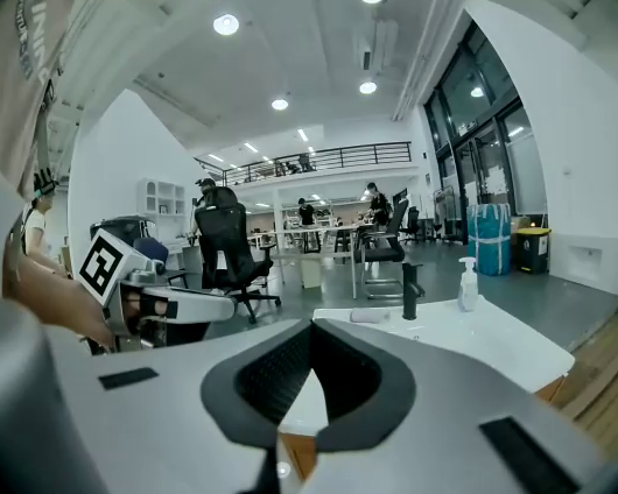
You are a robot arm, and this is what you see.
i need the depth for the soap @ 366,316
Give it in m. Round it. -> 0.51 metres
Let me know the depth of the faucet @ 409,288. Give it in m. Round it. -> 0.46 metres
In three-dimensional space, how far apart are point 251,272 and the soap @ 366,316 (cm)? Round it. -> 115 centimetres
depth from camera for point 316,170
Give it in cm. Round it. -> 610 centimetres
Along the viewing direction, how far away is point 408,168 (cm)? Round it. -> 540 centimetres
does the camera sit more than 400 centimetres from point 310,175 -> yes
